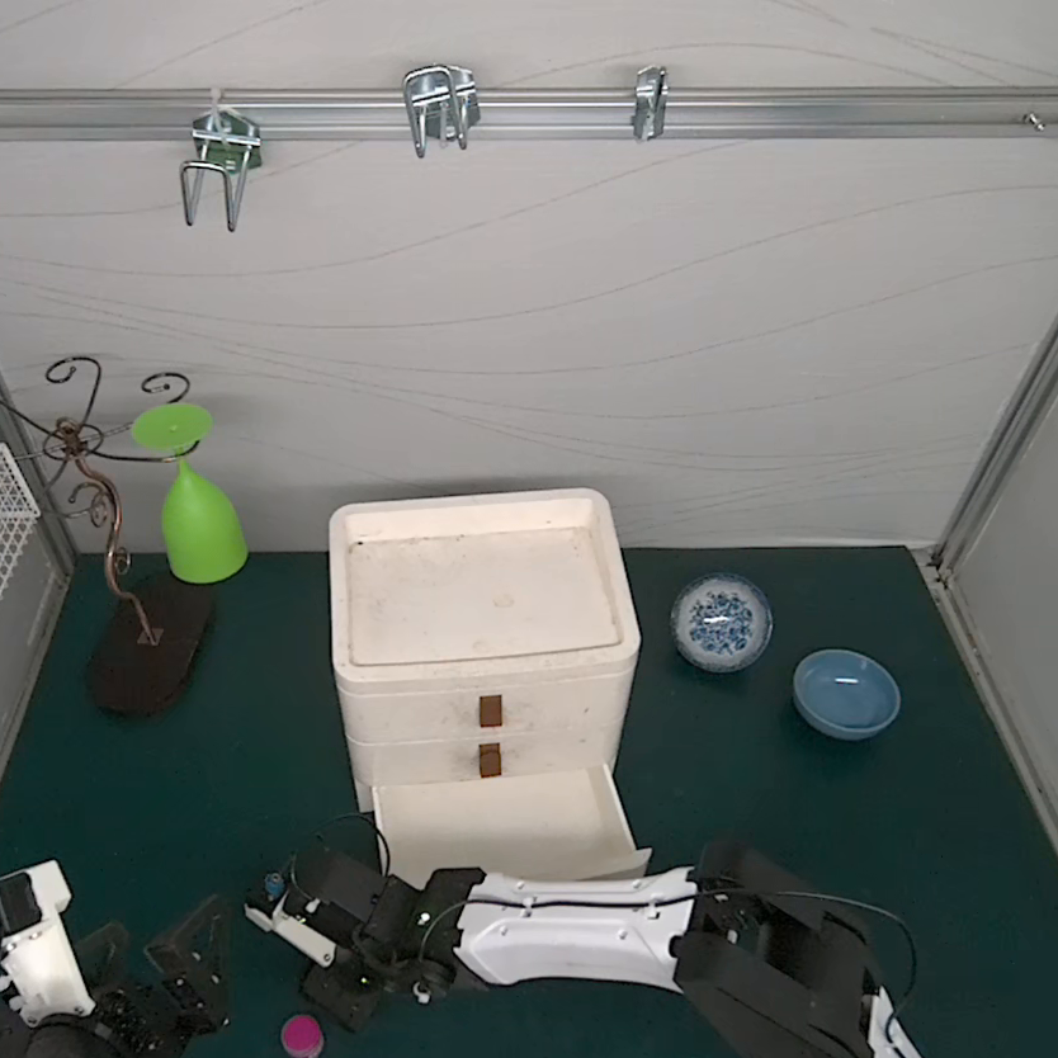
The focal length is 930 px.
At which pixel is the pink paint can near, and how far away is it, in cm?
(302, 1037), 81.9 cm
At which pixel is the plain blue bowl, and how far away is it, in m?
(850, 694), 1.076 m
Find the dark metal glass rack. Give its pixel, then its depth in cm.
(135, 667), 110.1 cm
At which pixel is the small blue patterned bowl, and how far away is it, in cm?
(723, 623), 114.0 cm
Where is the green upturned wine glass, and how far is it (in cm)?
(202, 539), 94.5 cm
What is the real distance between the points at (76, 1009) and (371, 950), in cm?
21.4
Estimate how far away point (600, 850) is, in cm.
96.3
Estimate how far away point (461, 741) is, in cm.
87.8
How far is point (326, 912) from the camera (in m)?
0.684
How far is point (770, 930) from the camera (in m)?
0.576
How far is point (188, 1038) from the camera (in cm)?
56.2
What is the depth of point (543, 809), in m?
0.981
